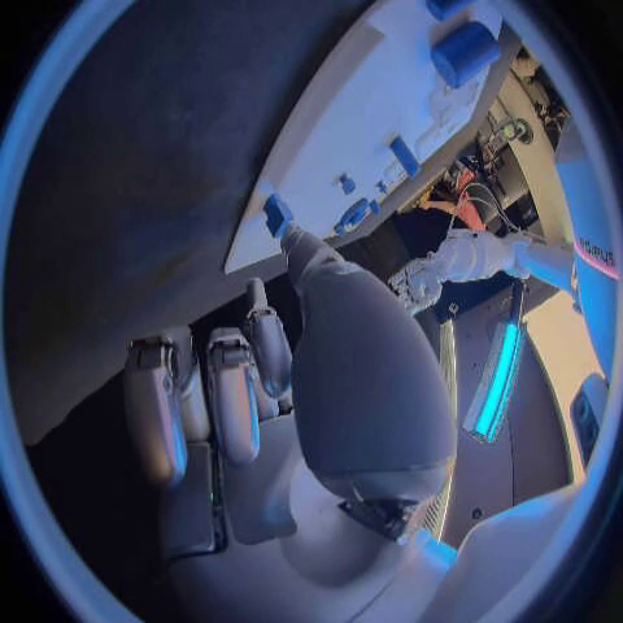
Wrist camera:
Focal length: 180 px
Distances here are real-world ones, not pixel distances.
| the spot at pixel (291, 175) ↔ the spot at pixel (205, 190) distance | 6.2 cm |
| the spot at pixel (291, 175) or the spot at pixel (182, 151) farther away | The spot at pixel (291, 175) |
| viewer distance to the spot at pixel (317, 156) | 11.0 cm |
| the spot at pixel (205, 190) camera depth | 9.7 cm |
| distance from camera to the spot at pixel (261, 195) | 12.5 cm |
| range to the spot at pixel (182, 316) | 21.0 cm |
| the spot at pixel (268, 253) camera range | 23.7 cm |
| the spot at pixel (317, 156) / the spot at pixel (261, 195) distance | 4.9 cm |
